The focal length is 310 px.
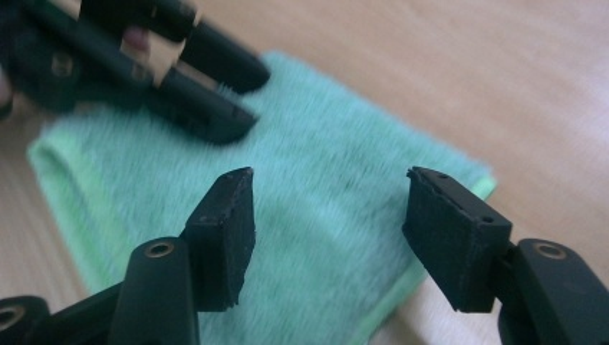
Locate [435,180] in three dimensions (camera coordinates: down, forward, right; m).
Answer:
(0.002, 0.083, 0.035)

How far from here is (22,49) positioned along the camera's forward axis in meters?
0.103

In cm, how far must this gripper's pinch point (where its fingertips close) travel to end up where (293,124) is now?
3.8

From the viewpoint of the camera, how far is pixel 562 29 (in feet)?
0.598

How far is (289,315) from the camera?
0.087 meters

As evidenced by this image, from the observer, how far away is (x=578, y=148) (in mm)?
138

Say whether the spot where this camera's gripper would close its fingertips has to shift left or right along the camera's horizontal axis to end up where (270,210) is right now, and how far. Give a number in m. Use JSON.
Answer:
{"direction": "left", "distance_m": 0.020}

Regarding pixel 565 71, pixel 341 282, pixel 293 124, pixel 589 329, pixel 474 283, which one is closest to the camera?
pixel 589 329

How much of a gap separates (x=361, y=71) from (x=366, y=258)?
4.71 inches

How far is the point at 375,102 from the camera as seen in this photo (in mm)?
163

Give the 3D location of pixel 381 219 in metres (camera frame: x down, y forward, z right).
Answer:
(0.014, 0.098, 0.025)

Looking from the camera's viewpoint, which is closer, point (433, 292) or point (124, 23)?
point (433, 292)

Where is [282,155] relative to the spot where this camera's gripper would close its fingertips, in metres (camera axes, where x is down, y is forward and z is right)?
(-0.015, 0.008, -0.017)

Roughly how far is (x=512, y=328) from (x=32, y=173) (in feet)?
0.674

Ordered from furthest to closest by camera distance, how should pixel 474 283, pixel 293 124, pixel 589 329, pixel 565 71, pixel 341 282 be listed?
1. pixel 565 71
2. pixel 293 124
3. pixel 341 282
4. pixel 474 283
5. pixel 589 329

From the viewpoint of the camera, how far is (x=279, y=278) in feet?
0.305

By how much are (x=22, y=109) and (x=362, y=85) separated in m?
0.201

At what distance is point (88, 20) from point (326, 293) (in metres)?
0.147

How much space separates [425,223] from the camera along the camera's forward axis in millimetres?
82

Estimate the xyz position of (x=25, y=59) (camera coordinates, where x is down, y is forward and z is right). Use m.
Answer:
(-0.037, 0.102, -0.092)

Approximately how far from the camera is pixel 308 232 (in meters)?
0.099

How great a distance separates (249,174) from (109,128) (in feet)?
0.285

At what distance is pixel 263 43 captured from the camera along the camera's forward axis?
0.653 feet

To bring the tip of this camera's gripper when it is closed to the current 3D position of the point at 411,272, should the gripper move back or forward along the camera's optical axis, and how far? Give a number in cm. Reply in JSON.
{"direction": "back", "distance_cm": 2.2}

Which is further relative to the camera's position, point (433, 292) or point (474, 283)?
point (433, 292)

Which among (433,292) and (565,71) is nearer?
(433,292)

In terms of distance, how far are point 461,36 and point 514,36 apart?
30 millimetres
